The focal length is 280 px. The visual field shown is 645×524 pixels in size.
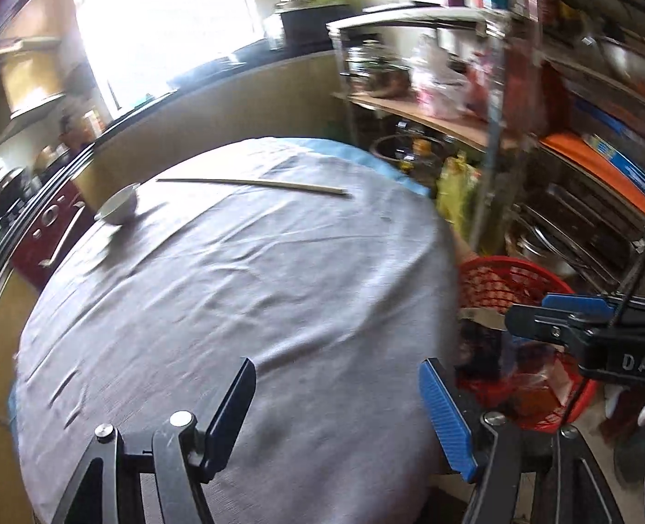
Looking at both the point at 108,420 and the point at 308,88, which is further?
the point at 308,88

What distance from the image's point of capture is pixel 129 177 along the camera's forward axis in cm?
127.1

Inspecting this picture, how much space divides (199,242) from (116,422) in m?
0.27

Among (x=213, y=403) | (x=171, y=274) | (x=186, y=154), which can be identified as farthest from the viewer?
(x=186, y=154)

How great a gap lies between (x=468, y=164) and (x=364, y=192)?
1.548ft

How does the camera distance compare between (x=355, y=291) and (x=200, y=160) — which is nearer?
(x=355, y=291)

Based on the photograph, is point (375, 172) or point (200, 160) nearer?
point (375, 172)

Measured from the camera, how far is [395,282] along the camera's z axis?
26.0 centimetres

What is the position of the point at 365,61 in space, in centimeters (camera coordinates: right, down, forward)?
(18.2, -92.2, 104.2)

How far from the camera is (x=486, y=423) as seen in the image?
64 mm

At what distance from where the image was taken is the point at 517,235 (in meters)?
0.61

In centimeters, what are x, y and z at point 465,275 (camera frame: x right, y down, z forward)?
(18.5, 1.4, 33.4)

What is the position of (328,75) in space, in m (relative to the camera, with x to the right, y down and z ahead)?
(0.024, -1.054, 1.338)

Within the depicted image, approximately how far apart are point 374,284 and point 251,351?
134 mm

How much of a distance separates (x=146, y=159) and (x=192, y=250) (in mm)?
1309

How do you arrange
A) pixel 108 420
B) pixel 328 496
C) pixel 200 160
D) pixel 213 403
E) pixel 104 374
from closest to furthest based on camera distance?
pixel 213 403
pixel 328 496
pixel 108 420
pixel 104 374
pixel 200 160

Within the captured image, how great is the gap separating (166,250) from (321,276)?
266 millimetres

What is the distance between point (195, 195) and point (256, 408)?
0.43 metres

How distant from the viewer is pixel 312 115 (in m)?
1.46

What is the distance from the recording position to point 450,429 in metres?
0.07

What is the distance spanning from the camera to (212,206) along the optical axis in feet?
1.48

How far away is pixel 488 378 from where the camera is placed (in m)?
0.27

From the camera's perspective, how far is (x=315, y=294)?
28.0 cm
